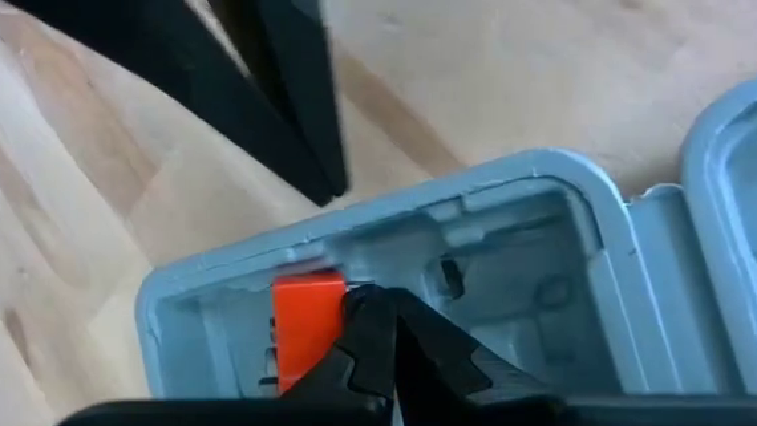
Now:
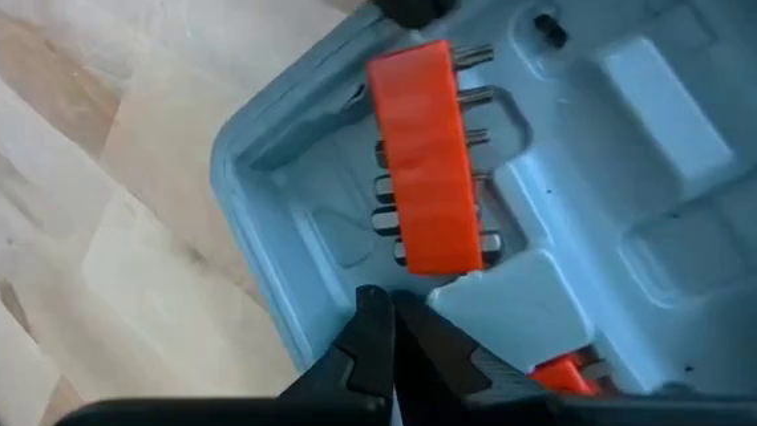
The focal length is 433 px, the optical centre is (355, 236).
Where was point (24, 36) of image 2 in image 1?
[64, 66]
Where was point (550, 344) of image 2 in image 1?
out of view
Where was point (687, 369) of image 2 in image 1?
out of view
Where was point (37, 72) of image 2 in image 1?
[73, 108]
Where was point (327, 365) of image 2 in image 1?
on the gripper
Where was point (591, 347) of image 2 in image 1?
out of view
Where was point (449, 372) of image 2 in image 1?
on the gripper
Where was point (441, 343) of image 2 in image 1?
on the gripper
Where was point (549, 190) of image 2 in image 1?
out of view
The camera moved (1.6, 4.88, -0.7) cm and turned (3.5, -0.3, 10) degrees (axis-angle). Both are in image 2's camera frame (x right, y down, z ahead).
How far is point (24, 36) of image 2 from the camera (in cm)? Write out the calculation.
Same point in image 1: (64, 66)
Lens distortion: small
Without the rotation = (64, 66) rotated by (-3.5, 0.3, -10) degrees = (50, 148)
Parallax in y = 148 - 36 = 112 px
Pixels from centre = 148 - 236 = -88 px
Depth = (focal length * move down - pixels from centre * move ahead) / parallax = (433 * 4.88 - (-88) * (-0.7)) / 112 = (2113.04 - 61.6) / 112 = 2051.44 / 112 = 18.3 cm
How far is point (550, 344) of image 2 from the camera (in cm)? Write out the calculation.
Same point in image 1: out of view, so can't triangulate
Estimated depth ≈ 8.8 cm
